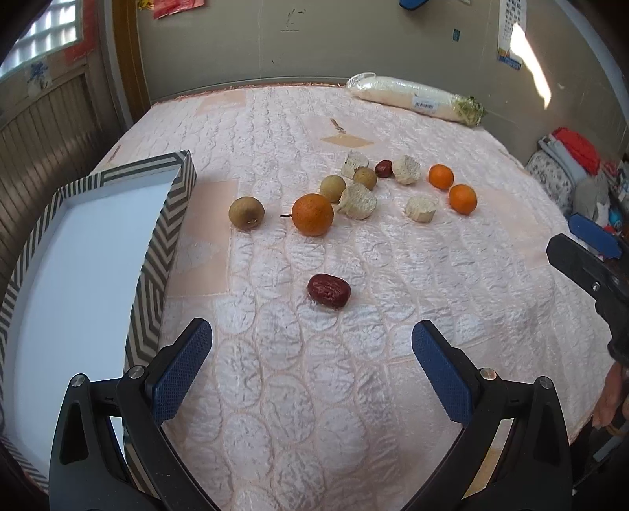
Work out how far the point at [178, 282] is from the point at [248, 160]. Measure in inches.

approx. 6.5 in

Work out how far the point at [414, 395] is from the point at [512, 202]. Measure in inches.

approx. 12.3 in

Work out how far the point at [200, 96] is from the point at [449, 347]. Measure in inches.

approx. 25.5 in

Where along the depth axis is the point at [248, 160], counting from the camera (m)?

approx. 0.257 m

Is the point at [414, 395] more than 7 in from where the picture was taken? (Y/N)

N

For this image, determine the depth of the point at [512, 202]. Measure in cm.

approx. 25.4 cm

